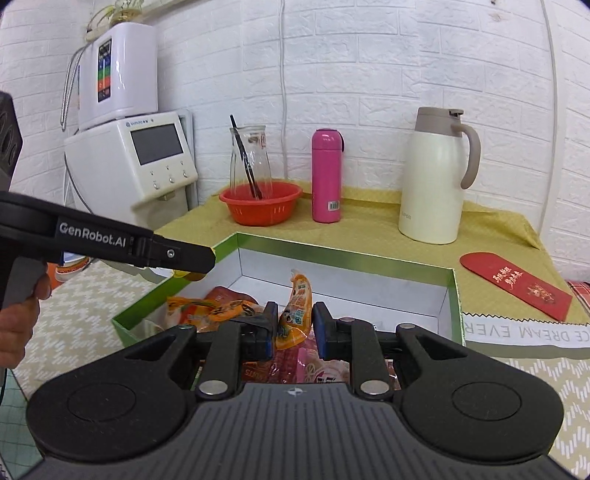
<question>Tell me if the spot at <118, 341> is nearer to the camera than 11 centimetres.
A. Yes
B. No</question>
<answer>B</answer>
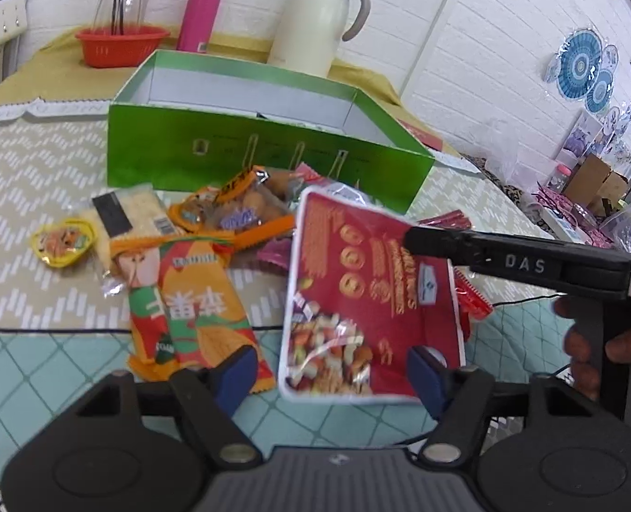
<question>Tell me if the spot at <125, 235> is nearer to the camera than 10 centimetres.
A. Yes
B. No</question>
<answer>B</answer>
